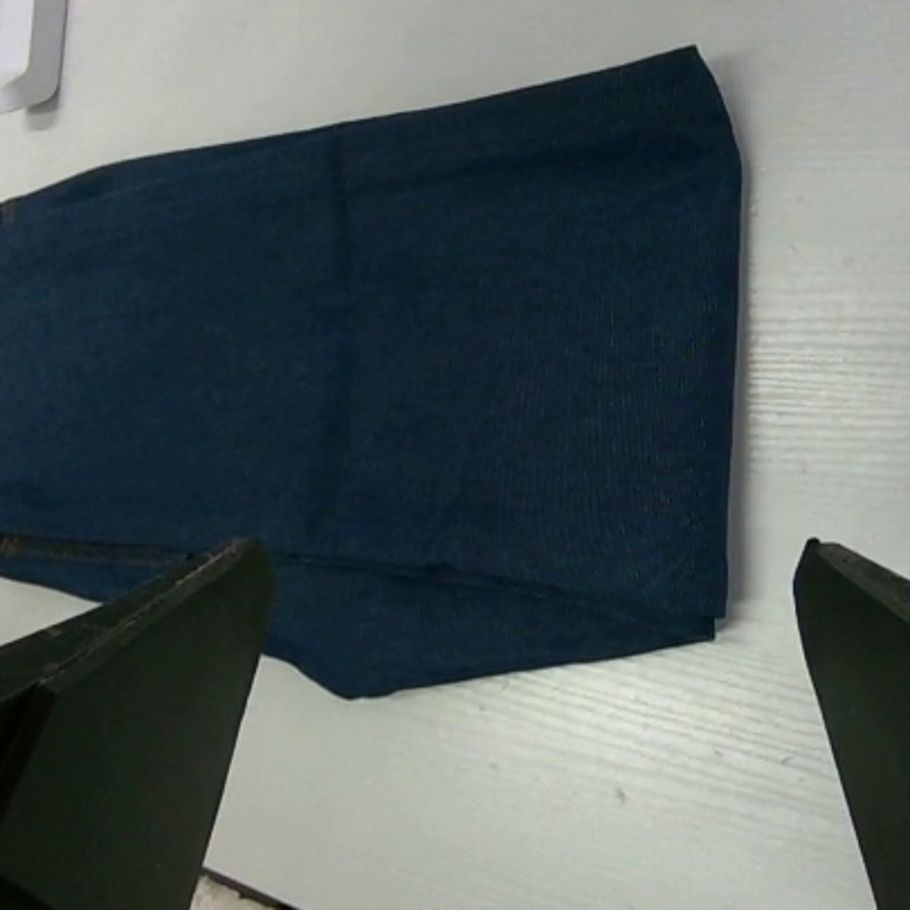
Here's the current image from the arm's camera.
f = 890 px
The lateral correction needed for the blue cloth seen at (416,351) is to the left.
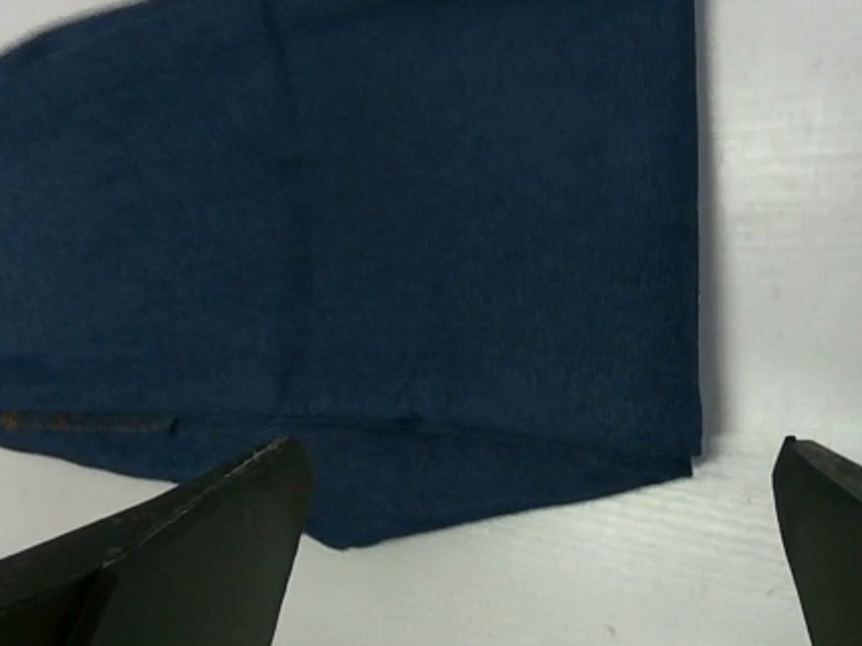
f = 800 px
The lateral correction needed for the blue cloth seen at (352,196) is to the left.
